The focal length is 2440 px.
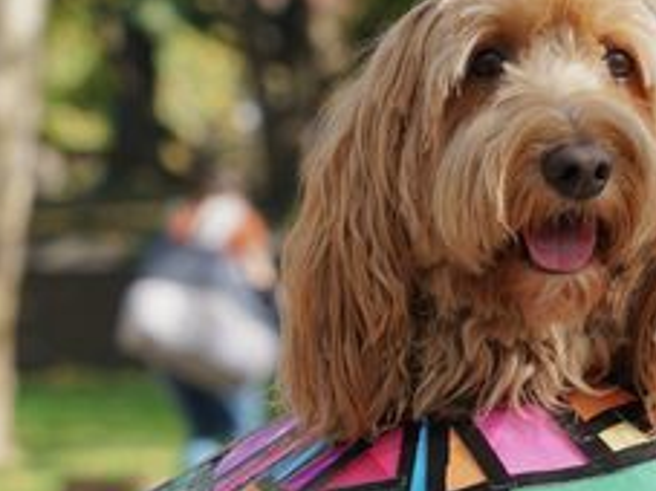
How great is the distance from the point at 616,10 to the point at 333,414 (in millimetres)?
646

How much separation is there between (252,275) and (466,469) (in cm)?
911

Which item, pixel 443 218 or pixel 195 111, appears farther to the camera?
pixel 195 111

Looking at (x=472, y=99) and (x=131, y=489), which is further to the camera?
(x=131, y=489)

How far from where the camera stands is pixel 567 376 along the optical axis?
3198 millimetres

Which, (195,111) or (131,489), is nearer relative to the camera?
(131,489)

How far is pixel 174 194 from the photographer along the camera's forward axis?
33079 mm

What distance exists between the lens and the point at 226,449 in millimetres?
3628

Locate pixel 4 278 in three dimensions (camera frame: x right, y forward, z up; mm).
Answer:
(-2135, 16331, -222)

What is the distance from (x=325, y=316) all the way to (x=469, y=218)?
287mm

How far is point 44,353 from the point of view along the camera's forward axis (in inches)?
1130

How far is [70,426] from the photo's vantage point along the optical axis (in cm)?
2024

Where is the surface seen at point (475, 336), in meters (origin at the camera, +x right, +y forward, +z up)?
(0.19, 3.17, -0.12)

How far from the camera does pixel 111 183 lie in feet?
110

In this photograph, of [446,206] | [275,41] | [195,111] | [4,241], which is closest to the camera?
[446,206]

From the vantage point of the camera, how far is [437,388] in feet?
10.4

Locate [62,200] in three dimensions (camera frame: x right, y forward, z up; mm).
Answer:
(-3564, 33176, 598)

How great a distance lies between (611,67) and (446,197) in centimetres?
31

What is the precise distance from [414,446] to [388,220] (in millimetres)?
294

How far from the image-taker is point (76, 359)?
2857cm

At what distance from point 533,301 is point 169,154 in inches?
1285

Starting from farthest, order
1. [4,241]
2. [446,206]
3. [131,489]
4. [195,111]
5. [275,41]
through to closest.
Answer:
[195,111] > [275,41] > [4,241] > [131,489] > [446,206]

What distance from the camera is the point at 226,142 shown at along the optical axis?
38.8m
